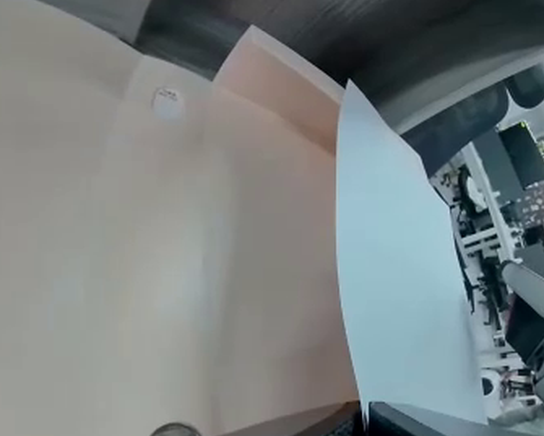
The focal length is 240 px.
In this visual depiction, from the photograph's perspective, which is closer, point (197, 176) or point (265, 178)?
point (197, 176)

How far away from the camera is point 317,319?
158 mm

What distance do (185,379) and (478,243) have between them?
278.9 centimetres

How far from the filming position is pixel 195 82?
190 mm

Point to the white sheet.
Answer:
(398, 287)

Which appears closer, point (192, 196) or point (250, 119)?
point (192, 196)

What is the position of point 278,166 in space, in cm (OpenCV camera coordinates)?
(0.4, -4.0, 20.1)

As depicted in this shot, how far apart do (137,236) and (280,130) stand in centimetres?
14.3

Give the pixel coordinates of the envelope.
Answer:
(91, 267)

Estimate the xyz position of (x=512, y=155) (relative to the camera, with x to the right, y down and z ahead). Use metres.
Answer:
(1.928, -0.694, 1.472)

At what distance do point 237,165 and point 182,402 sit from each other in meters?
0.14

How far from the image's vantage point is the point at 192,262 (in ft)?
0.44

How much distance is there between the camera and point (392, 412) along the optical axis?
0.07 metres

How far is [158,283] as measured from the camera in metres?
0.12

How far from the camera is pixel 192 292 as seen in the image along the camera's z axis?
0.13 meters

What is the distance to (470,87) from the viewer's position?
0.19 meters

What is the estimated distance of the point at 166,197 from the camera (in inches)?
5.61

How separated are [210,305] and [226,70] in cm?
16.5

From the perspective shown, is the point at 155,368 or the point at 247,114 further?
the point at 247,114
